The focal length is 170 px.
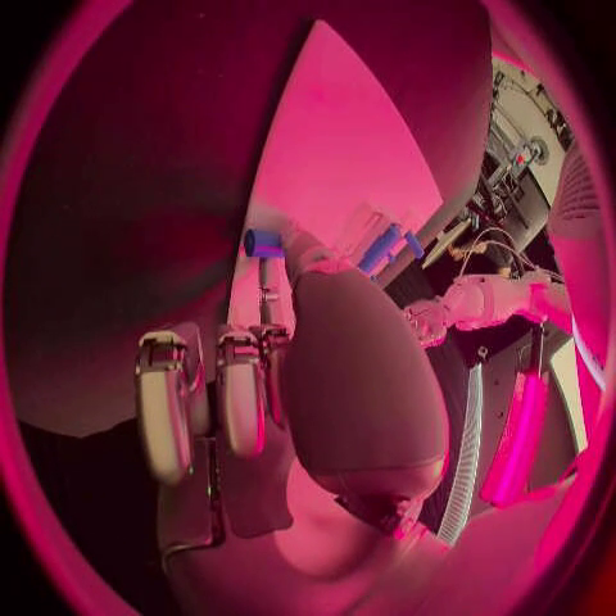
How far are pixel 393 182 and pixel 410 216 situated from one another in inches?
4.54

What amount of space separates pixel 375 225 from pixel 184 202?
6.52 inches

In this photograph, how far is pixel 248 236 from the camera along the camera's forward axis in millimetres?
104

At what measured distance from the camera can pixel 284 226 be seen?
11.9 centimetres

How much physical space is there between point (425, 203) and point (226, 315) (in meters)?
0.318

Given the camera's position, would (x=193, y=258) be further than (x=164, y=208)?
Yes

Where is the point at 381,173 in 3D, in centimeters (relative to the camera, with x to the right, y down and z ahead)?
(6.8, -9.3, 12.6)

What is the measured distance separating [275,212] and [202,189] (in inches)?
1.89

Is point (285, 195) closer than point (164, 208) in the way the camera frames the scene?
No

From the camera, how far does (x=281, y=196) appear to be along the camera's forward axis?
9.9cm

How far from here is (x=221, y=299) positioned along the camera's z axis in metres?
0.146

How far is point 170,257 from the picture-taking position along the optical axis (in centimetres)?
8.3

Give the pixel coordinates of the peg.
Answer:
(263, 243)

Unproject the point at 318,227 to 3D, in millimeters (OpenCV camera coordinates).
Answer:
(12, -54, 143)

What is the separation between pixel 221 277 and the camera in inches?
4.92

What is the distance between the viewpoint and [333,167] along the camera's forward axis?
10.0 centimetres

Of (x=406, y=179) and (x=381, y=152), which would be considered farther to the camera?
(x=406, y=179)

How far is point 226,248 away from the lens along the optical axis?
0.107 m
